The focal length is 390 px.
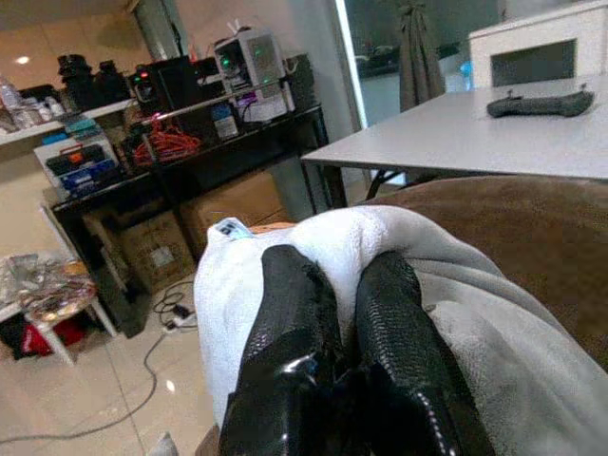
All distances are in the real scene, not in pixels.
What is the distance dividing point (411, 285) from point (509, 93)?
1.214 metres

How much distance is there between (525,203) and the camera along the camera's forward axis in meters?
0.500

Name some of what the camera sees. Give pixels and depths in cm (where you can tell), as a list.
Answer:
- shelf rack [224,98]
- sofa [533,237]: 46.8 cm
- pillow [351,237]: 8.2 cm

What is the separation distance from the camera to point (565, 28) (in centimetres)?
100.6

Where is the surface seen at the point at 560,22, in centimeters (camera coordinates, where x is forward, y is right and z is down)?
(101.0, 67.3, -53.2)

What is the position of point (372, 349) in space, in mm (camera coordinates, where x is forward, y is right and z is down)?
(63, 11, 20)

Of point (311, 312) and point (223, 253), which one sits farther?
point (223, 253)

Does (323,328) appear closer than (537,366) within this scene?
Yes

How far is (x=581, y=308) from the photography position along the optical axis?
401 millimetres

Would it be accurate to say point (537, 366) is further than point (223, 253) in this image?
No

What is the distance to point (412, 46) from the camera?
166.5 centimetres

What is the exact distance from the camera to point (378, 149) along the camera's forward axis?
3.031ft

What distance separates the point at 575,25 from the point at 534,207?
0.803 m

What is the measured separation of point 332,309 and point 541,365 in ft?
0.229

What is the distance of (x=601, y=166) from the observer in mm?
539

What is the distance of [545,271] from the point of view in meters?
0.444

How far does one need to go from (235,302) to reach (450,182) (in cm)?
58.0

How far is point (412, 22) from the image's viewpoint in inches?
64.54
